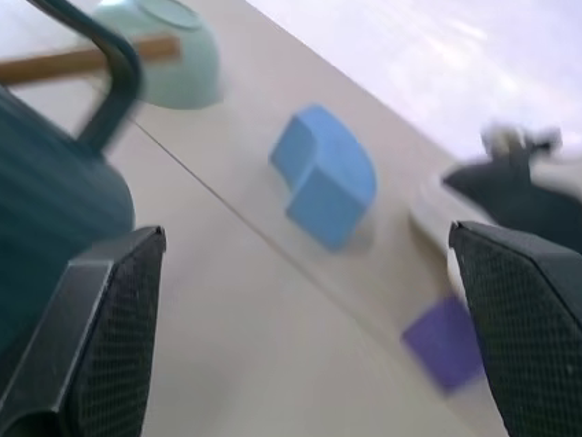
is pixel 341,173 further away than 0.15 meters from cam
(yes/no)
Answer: yes
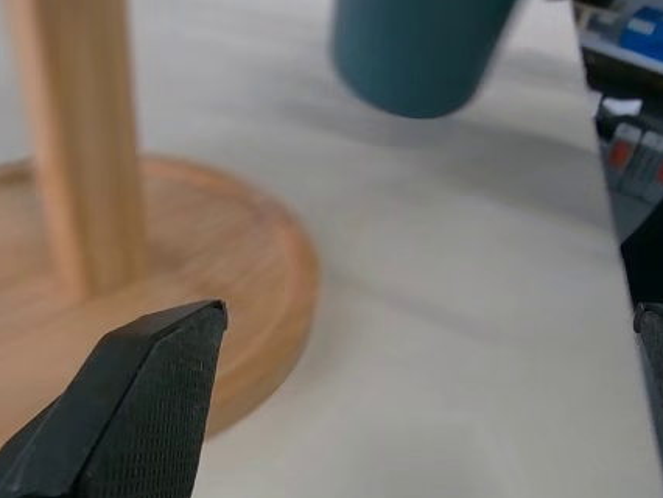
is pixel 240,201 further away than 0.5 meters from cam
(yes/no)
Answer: no
